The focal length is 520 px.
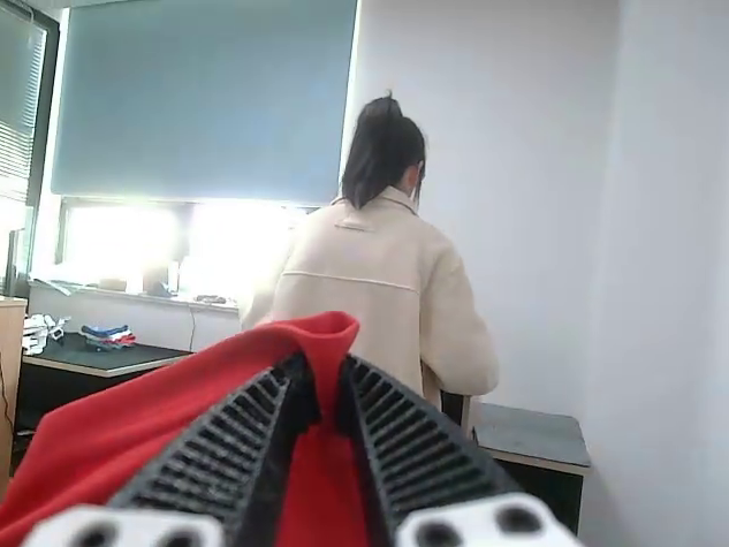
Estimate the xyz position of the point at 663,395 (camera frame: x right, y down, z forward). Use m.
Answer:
(0.874, 0.356, 1.548)

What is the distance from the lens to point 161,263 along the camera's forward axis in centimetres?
232.4

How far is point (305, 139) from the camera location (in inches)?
80.62

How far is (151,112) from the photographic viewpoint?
2305 millimetres

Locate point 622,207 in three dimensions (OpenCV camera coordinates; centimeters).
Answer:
(79.1, -20.2, 162.0)

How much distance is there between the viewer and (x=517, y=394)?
1.721 meters

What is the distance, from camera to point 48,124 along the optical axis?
2.492 m

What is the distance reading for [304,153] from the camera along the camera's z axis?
6.731 ft

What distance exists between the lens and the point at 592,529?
160.8 centimetres

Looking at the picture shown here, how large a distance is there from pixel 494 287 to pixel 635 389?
508mm

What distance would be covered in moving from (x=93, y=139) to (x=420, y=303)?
2.175 m

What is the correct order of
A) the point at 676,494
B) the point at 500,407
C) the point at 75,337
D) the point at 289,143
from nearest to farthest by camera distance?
the point at 676,494 → the point at 500,407 → the point at 289,143 → the point at 75,337

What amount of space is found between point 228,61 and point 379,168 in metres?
1.550

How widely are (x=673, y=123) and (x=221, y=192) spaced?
1.643 meters

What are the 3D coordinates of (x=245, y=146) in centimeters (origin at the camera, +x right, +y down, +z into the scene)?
(-48.8, -52.1, 214.4)

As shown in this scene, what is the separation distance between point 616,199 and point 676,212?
0.542 feet

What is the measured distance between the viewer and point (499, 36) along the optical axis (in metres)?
1.766

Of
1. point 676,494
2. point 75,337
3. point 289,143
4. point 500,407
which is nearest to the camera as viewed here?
point 676,494

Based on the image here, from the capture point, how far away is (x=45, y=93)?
245.5 cm

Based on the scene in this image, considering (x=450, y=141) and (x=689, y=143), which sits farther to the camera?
(x=450, y=141)

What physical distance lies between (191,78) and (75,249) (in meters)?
0.993

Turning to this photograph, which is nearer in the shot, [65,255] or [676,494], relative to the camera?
[676,494]

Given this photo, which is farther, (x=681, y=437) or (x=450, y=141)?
(x=450, y=141)
